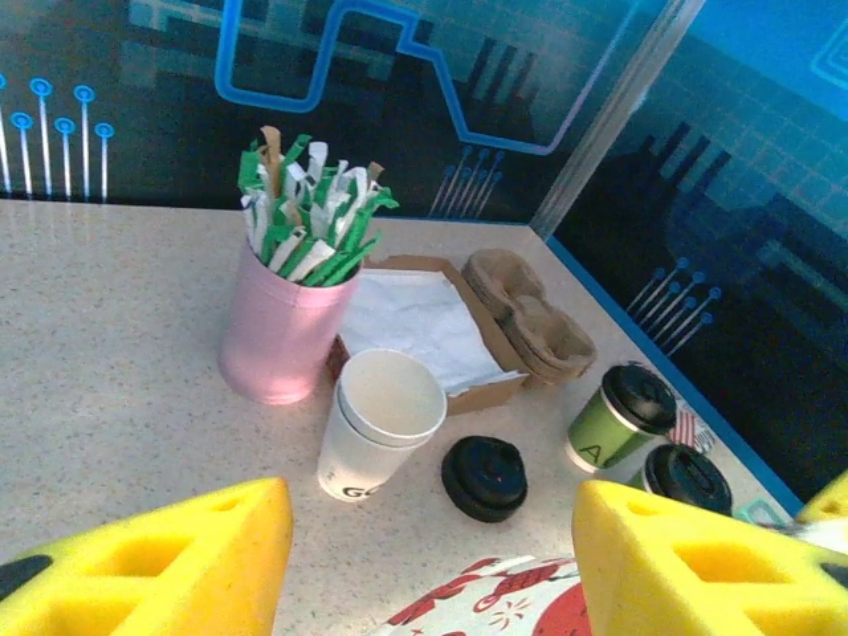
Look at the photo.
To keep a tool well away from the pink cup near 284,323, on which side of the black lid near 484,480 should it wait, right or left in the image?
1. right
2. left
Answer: 1
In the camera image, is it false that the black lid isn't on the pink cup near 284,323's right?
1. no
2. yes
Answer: 2
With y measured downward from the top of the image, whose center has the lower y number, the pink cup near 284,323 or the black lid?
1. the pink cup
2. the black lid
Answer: 1
